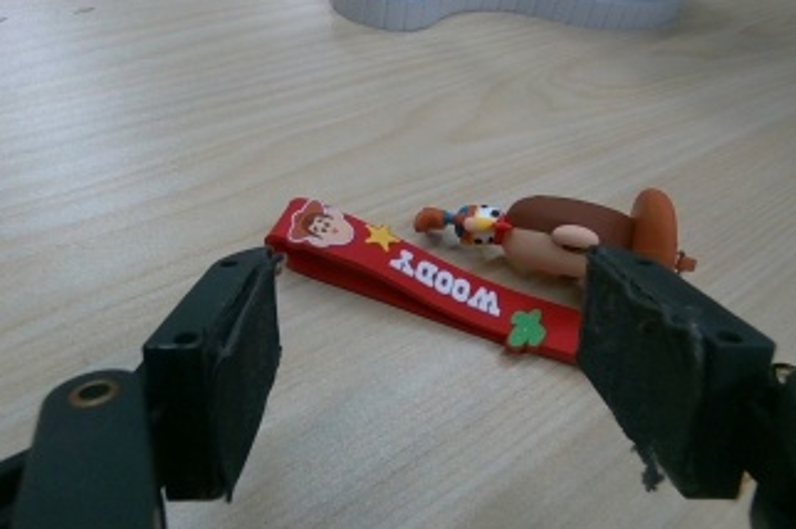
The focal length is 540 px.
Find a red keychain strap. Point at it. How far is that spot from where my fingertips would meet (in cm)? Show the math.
Where the fingertips would meet: pixel (433, 280), depth ≈ 11.4 cm
Red keychain strap: pixel (347, 250), depth ≈ 14.4 cm
Ahead = object depth - fingertip depth = 14.4 - 11.4 = 3.0 cm
Right of the fingertips ≈ -2.1 cm
Down from the fingertips ≈ -0.6 cm
Straight-line distance = √(ahead² + right² + down²) = √(3.0² + (-2.1)² + (-0.6)²) = 3.7 cm
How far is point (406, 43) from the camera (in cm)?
25.7
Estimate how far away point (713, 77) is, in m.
0.278
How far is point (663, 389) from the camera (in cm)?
7.5
